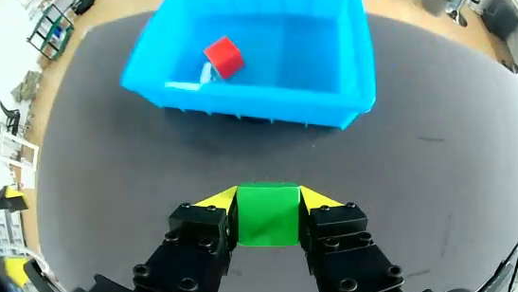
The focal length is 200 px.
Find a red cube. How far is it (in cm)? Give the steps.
Pixel: (223, 55)
Edge pixels: (213, 65), (237, 49)
Span in pixels = √((237 - 213)² + (65 - 49)²) = 29 px
Real span ≈ 3.0 cm
Distance from the camera = focal length × real span / span in pixels = 200 × 3.0 / 29 = 20.7 cm
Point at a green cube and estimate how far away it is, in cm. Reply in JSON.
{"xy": [268, 205], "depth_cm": 9.2}
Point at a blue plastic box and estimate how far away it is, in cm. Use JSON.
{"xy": [295, 22], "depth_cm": 24.5}
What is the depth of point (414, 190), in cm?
16.8
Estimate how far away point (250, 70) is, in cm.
22.6
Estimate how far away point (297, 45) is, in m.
0.233
